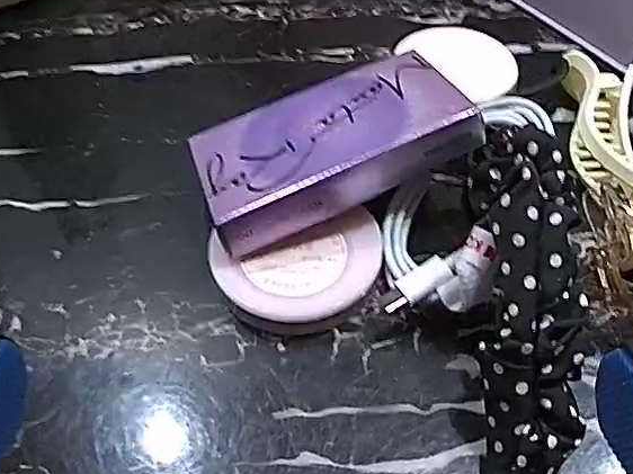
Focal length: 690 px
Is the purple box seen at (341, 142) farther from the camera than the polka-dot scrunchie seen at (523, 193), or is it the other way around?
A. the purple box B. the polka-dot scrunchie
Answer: A. the purple box
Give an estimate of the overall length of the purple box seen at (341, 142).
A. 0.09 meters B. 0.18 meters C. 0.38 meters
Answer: A. 0.09 meters
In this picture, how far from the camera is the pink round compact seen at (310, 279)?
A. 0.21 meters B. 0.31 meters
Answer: A. 0.21 meters
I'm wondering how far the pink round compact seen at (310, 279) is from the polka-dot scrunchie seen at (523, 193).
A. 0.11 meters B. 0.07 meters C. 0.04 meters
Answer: B. 0.07 meters
